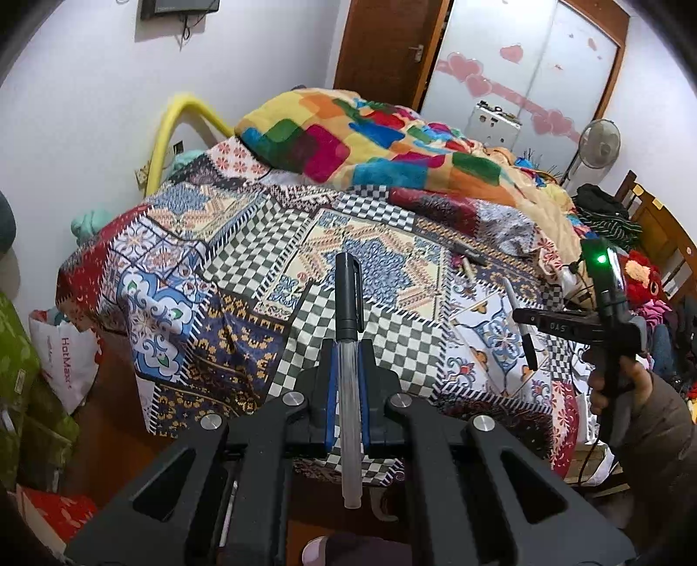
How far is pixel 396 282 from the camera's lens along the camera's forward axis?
389mm

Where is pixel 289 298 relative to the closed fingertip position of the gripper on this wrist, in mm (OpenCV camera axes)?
(-77, -11, 211)

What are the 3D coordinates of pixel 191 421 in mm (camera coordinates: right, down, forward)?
(-225, 201, 293)

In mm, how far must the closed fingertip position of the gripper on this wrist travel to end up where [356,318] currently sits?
16

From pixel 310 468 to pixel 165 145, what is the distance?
1251mm

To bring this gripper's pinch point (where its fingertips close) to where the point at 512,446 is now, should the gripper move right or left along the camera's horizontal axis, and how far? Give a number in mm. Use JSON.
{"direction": "right", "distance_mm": 45}

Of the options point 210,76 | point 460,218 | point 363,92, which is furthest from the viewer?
point 363,92

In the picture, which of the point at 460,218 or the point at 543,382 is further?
the point at 460,218

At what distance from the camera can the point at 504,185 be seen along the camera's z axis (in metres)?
0.589

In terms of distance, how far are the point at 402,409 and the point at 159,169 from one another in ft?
4.133

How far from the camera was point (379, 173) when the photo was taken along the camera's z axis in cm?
59.1

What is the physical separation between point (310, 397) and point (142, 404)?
34.4 centimetres

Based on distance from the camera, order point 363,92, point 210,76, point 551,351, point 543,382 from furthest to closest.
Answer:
point 363,92 > point 210,76 > point 551,351 > point 543,382

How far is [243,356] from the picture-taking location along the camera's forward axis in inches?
11.37

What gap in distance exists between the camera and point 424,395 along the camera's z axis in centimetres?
29.4

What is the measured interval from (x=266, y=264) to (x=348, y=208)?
0.201 metres

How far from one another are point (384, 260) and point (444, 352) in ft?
0.552

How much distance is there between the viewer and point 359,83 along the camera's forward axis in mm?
2236

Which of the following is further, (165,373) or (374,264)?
(374,264)

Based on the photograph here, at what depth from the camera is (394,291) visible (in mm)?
378

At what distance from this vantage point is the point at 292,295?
1.133 ft

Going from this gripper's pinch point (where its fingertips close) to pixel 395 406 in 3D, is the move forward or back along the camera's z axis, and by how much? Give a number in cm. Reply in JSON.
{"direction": "back", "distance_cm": 5.8}

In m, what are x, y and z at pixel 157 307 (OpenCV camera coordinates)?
(-0.226, 0.031, 0.256)

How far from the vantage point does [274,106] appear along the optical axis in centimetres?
67.2

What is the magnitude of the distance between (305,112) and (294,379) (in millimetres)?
707

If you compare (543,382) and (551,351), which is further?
(551,351)

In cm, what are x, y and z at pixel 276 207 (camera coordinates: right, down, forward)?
(-13.2, -13.4, 46.0)
